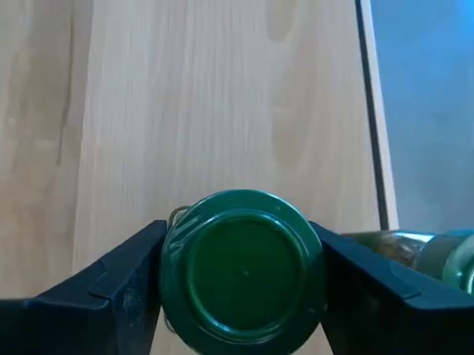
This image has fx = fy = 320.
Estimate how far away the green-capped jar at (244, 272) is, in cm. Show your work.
Real span ~ 4.3 cm
Edge pixels: (160, 272), (325, 272)
Apparent span = 325 - 160 = 165 px
Depth = focal length * real span / apparent span = 320 * 4.3 / 165 = 8.3 cm
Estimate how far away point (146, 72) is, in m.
0.217
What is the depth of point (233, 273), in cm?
8.1
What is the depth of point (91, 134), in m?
0.205
